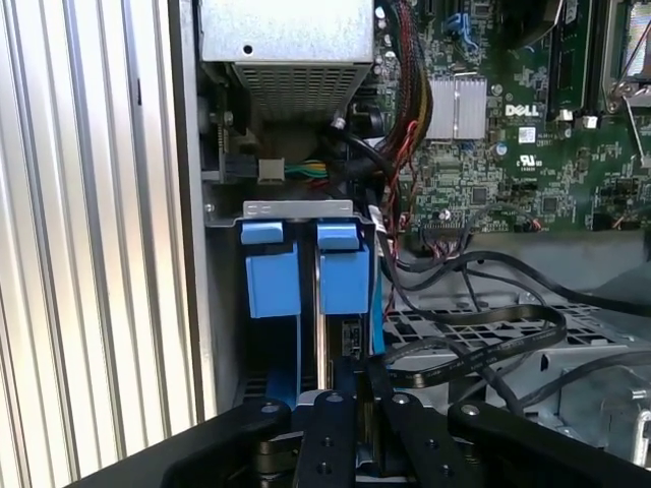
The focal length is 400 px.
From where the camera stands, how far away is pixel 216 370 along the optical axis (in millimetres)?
162

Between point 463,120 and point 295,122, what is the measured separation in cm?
12.4

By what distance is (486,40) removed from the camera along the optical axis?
291 mm

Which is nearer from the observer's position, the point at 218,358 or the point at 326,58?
the point at 326,58

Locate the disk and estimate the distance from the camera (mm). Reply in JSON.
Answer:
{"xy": [344, 268], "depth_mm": 166}

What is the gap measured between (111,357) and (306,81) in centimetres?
26.1

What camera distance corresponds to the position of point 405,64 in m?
0.222

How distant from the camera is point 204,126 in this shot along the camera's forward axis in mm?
154

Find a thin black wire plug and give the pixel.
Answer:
[352,340]

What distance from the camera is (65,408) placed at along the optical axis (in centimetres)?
31.1

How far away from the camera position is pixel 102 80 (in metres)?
0.285

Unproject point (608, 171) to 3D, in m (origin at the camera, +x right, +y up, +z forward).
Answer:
(0.227, 0.063, 0.319)

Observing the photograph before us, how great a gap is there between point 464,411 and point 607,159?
12.24 inches

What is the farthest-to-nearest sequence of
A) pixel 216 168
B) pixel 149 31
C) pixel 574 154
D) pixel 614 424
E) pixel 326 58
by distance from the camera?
pixel 574 154
pixel 149 31
pixel 614 424
pixel 216 168
pixel 326 58

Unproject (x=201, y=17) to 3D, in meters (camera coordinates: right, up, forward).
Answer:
(-0.043, 0.081, 0.139)

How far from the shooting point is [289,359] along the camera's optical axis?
0.854 ft

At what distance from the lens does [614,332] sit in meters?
0.269

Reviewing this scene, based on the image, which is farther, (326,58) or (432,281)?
(432,281)

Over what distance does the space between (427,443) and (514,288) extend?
0.289m
